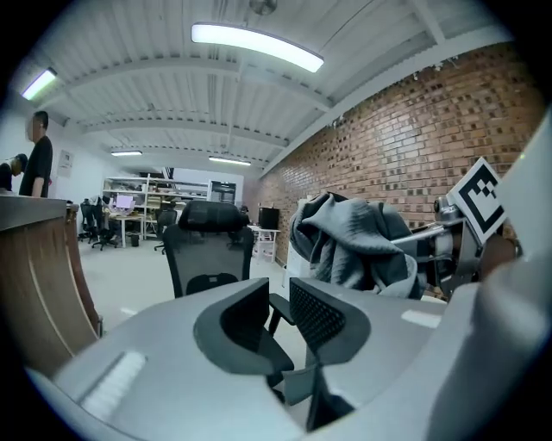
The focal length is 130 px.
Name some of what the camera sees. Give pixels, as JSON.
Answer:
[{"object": "garment", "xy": [358, 241]}]

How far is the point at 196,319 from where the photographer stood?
4.5 centimetres

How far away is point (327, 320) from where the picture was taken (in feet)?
0.204
